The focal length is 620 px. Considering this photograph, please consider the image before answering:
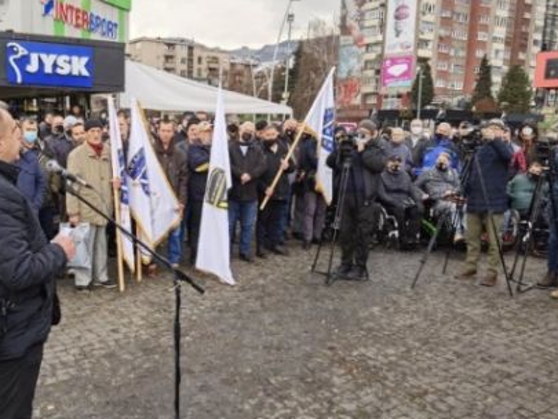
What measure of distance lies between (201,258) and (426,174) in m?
4.75

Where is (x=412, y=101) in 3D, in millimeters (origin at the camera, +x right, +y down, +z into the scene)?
(15132, -12511, 76756)

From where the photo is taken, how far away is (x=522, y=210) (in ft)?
35.6

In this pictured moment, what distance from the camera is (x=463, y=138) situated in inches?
455

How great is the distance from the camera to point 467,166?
8.76 metres

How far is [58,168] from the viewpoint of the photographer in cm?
353

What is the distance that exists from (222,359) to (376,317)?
2222 millimetres

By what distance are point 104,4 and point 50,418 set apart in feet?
84.5

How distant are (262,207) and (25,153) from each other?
151 inches

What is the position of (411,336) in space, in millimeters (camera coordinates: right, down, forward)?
(1327, 1318, 6588)

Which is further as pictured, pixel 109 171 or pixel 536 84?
pixel 536 84

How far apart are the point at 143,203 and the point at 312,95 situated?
55.7m

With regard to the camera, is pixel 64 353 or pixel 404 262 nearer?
pixel 64 353

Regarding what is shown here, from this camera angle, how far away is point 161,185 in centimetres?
807

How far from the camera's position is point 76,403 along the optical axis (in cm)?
451

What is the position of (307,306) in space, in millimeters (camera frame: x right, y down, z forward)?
(320, 1147, 7357)

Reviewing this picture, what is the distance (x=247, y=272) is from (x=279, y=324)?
217cm

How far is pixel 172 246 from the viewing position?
8.57m

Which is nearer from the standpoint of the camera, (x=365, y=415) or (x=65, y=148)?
(x=365, y=415)

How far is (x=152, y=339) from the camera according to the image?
592 cm

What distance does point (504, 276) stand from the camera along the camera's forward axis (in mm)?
9066

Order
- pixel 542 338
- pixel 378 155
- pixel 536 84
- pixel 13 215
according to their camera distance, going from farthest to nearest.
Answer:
pixel 536 84, pixel 378 155, pixel 542 338, pixel 13 215

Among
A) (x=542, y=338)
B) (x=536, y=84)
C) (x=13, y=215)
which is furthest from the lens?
(x=536, y=84)
